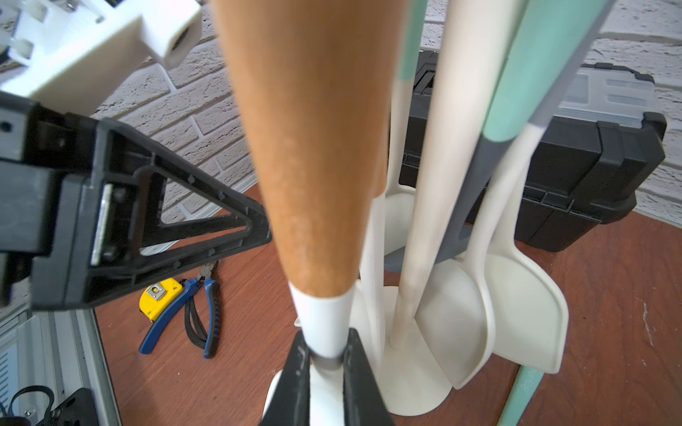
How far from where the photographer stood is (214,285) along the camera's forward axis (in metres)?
0.39

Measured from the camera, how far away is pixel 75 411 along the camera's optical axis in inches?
11.98

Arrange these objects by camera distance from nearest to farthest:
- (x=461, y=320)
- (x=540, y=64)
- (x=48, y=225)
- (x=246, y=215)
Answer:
(x=540, y=64) → (x=48, y=225) → (x=246, y=215) → (x=461, y=320)

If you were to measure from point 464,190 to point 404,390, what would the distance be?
0.874ft

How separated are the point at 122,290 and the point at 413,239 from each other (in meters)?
0.15

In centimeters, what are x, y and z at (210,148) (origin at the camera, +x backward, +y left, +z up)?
(-52.2, 25.8, 12.4)

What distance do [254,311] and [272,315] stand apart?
3.0 centimetres

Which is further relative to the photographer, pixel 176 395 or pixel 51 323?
pixel 51 323

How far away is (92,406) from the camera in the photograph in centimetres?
30.7

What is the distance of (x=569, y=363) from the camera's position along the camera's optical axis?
0.908ft

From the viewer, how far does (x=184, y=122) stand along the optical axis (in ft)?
1.53

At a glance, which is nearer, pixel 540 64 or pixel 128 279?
pixel 540 64

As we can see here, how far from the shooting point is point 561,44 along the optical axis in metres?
0.06

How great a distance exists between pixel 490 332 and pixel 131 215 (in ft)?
0.74

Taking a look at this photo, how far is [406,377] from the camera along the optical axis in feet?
0.94

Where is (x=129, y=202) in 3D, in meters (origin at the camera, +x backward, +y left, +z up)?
(-0.111, 0.093, 0.003)

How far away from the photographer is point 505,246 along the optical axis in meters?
0.17

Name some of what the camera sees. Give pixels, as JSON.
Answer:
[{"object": "spatula", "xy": [314, 147]}]
